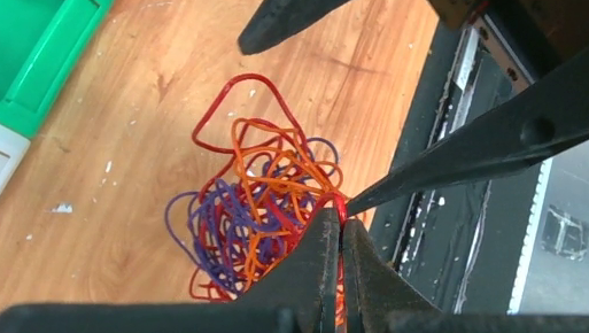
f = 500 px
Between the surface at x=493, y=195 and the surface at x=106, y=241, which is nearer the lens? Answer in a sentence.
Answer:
The surface at x=106, y=241 is closest.
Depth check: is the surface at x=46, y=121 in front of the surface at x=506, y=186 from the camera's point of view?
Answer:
yes
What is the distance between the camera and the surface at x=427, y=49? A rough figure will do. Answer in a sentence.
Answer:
The surface at x=427, y=49 sits about 477 mm away.
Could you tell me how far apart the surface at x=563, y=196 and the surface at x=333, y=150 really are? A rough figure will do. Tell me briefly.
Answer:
Just about 254 mm.
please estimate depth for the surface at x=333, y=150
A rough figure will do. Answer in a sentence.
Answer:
The surface at x=333, y=150 sits about 423 mm away.
